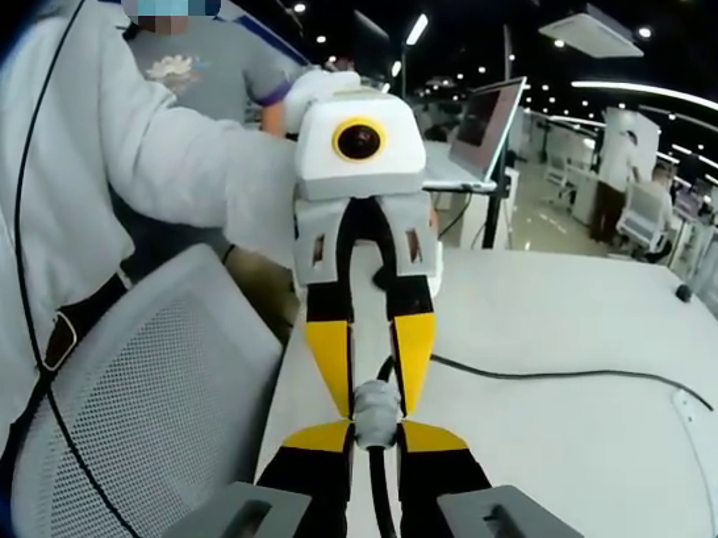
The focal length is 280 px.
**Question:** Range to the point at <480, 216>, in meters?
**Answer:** 1.855 meters

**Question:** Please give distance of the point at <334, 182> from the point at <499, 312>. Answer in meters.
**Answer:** 0.347 meters

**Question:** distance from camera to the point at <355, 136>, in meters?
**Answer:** 0.137 meters

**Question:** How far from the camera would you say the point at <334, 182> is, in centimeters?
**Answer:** 16.2 centimeters

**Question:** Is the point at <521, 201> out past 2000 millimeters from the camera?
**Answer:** yep

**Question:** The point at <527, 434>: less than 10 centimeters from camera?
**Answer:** nope

